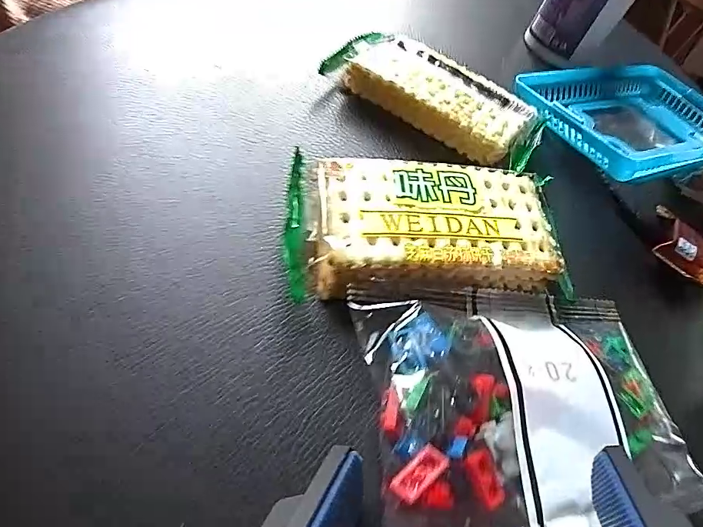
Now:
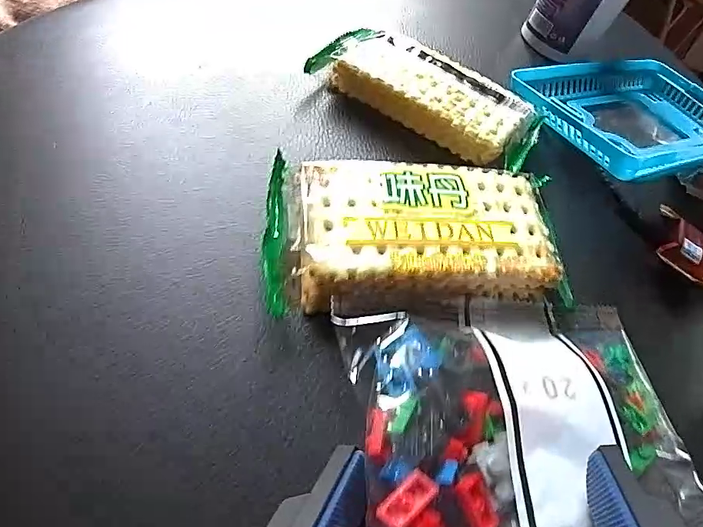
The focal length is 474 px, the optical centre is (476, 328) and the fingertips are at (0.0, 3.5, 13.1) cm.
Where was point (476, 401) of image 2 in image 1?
[484, 382]
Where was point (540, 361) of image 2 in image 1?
[543, 347]
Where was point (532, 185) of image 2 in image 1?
[535, 184]
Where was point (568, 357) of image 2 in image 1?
[569, 344]
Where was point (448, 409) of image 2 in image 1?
[458, 389]
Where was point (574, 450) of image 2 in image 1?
[576, 430]
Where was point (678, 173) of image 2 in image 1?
[674, 175]
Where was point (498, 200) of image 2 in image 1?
[504, 197]
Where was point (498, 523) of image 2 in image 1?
[504, 496]
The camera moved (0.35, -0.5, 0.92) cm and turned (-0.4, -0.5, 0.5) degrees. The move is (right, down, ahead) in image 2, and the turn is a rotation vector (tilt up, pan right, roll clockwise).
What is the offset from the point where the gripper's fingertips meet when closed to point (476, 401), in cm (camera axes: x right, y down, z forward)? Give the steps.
Same point in image 1: (484, 382)
Lens distortion: small
With the camera's turn undone = (484, 382) rotated by (0.4, 0.5, -0.5) degrees = (489, 379)
Disparity in y = 379 - 401 = -22 px
Pixels from centre = 379 - 328 = 51 px
Depth = (focal length * move down - pixels from centre * move ahead) / disparity = (474 * (-0.5) - 51 * 0.92) / (-22) = (-237 - 46.92) / (-22) = -283.92 / (-22) = 12.9 cm
Right of the camera = (x - centre x) * depth / focal length = (476 - 476) * 12.9 / 474 = 0.0 cm
Down from the camera = (y - centre y) * depth / focal length = (401 - 328) * 12.9 / 474 = 2.0 cm
From the fingertips = (right, down, depth) - fingertips = (0.0, 2.0, 12.9) - (0.0, 3.5, 13.1) = (0.0, -1.5, -0.2) cm
Would the fingertips close on that exact spot? maybe
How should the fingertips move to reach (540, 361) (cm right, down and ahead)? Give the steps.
Same point in image 1: (543, 347)
Lens distortion: small
With the camera's turn undone = (543, 347) rotated by (0.4, 0.5, -0.5) degrees = (547, 343)
Disparity in y = 343 - 361 = -18 px
Pixels from centre = 343 - 328 = 15 px
Depth = (focal length * move down - pixels from centre * move ahead) / disparity = (474 * (-0.5) - 15 * 0.92) / (-18) = (-237 - 13.8) / (-18) = -250.8 / (-18) = 13.9 cm
Right of the camera = (x - centre x) * depth / focal length = (540 - 476) * 13.9 / 474 = 1.9 cm
Down from the camera = (y - centre y) * depth / focal length = (361 - 328) * 13.9 / 474 = 1.0 cm
From the fingertips = (right, down, depth) - fingertips = (1.9, 1.0, 13.9) - (0.0, 3.5, 13.1) = (1.9, -2.5, 0.8) cm
Would the fingertips close on that exact spot? no
